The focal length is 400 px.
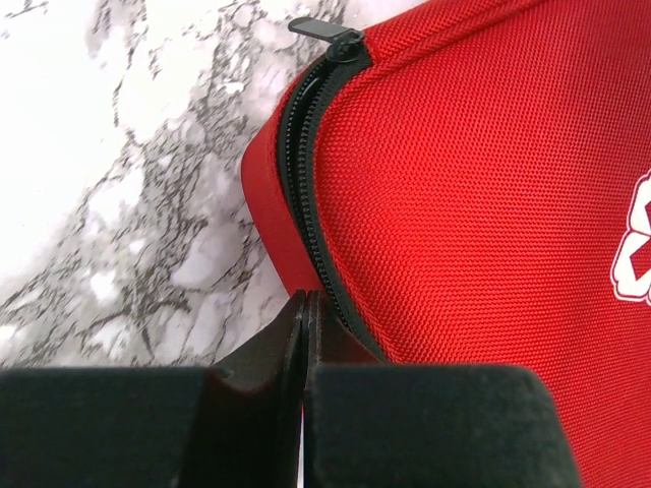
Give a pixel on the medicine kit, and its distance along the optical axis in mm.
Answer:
(478, 183), 134 mm

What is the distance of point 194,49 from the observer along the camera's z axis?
0.187 metres

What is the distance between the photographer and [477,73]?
130mm

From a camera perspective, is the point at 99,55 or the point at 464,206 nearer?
the point at 464,206

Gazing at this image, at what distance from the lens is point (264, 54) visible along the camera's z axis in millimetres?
199

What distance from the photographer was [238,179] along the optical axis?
198mm

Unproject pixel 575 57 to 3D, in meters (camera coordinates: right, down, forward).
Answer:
(0.089, -0.070, 0.143)

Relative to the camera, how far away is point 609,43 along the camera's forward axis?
0.491 feet

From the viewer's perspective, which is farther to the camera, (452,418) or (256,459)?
(256,459)

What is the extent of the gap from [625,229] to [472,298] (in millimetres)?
78

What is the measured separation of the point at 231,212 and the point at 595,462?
19.7 centimetres

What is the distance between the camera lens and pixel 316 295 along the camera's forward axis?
0.133m

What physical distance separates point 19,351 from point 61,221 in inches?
2.31

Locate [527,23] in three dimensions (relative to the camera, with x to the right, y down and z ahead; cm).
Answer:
(6.8, -7.8, 13.6)

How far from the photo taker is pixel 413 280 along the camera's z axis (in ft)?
0.419

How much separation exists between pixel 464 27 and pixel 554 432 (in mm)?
131

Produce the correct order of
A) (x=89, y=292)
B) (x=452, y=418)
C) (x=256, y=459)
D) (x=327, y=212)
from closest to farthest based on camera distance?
(x=452, y=418) < (x=256, y=459) < (x=327, y=212) < (x=89, y=292)

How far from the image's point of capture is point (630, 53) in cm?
15.4
